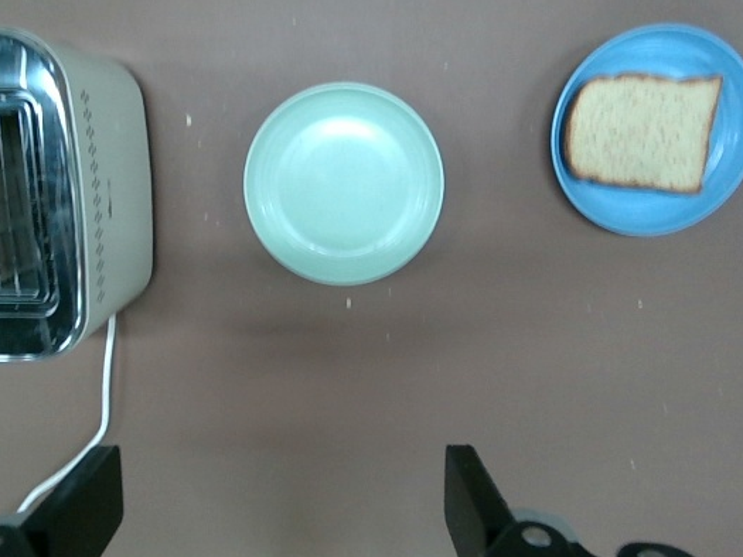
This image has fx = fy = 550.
Sliding the camera sideways to centre the toaster, which way should it move, right or left?
Answer:
left
To centre the toaster, which direction would be counterproductive to pan, left or right?
Answer:
right
